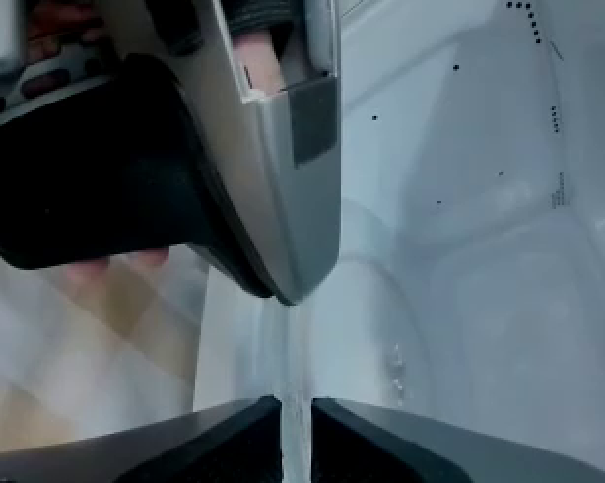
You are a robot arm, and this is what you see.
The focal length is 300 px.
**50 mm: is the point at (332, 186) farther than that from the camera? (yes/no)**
Yes

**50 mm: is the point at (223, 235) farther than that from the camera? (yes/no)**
Yes

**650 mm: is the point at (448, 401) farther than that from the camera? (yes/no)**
No

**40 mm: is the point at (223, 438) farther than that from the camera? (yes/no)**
Yes

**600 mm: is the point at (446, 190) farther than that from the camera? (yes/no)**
No

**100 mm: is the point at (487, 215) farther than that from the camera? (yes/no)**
Yes

